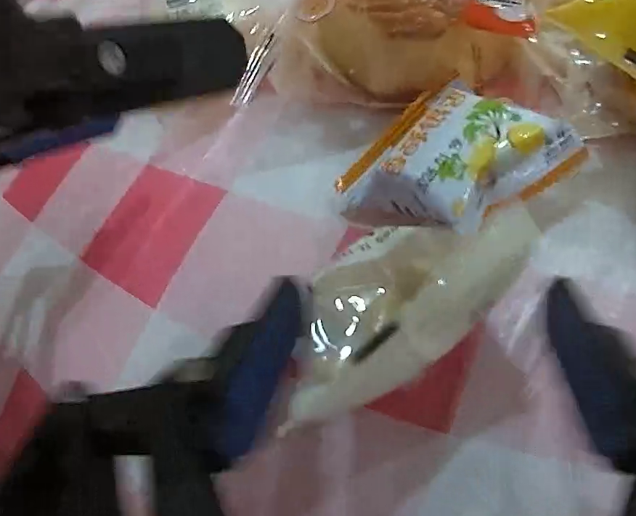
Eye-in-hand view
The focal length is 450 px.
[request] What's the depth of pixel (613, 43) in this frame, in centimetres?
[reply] 9.7 centimeters
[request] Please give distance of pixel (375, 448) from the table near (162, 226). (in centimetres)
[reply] 12.1 centimeters
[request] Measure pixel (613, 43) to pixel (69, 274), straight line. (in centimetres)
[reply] 23.0 centimeters
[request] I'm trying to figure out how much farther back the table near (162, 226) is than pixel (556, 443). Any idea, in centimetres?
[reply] 8.2 centimeters
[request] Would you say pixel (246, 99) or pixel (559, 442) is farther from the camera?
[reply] Pixel (246, 99)
